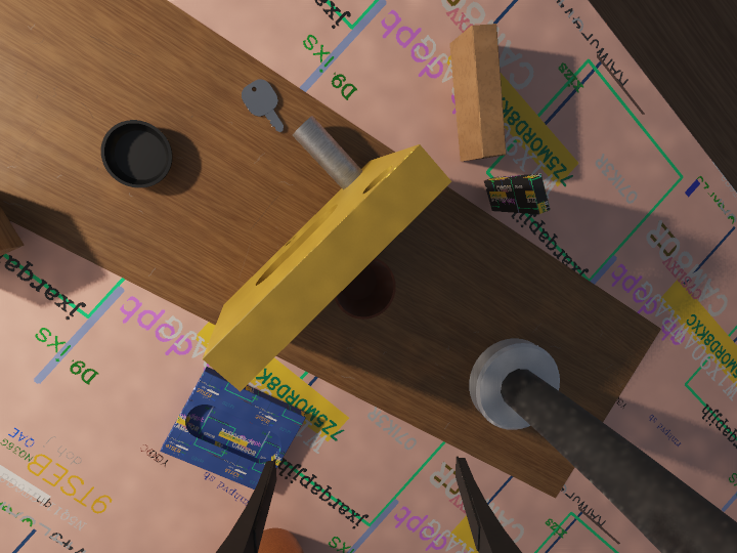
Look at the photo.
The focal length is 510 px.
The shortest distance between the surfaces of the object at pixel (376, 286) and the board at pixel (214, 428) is 109 millimetres.
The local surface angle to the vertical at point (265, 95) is 90°.
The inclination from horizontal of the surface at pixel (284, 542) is 79°.
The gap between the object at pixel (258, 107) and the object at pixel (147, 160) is 69 millimetres.
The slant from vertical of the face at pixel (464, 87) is 0°.
